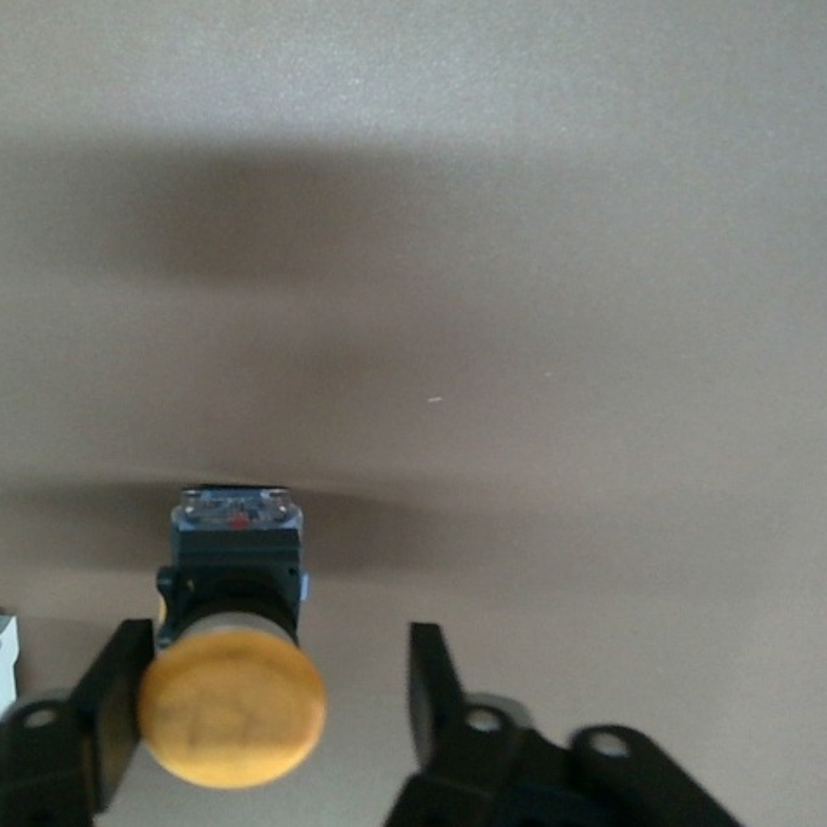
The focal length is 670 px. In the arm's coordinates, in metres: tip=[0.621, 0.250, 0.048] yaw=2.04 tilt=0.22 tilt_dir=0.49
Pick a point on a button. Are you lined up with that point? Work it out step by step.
Button: pixel (229, 699)
Going straight down, the gripper lands at: (286, 657)
Gap right in the image: about -0.009 m
Gap up in the image: about 0.018 m, ignoring height (the point only appears below the landing spot because of the viewpoint)
Image right, in the arm's axes = (cos(yaw), sin(yaw)) = (cos(2.04), sin(2.04)) = (-0.452, 0.892)
Image up, in the arm's axes = (-sin(yaw), cos(yaw)) = (-0.892, -0.452)
Move = gap right * image right + gap up * image up = -0.009 * (-0.452, 0.892) + 0.018 * (-0.892, -0.452) = (-0.012, -0.016) m
Target = tip + move = (0.621, 0.250) + (-0.012, -0.016) = (0.609, 0.234) m
Length of the move = sqrt((-0.012)^2 + (-0.016)^2) = 0.02000 m
Lined up (within 0.02 m)? 0.02000 >= 0.02, so no
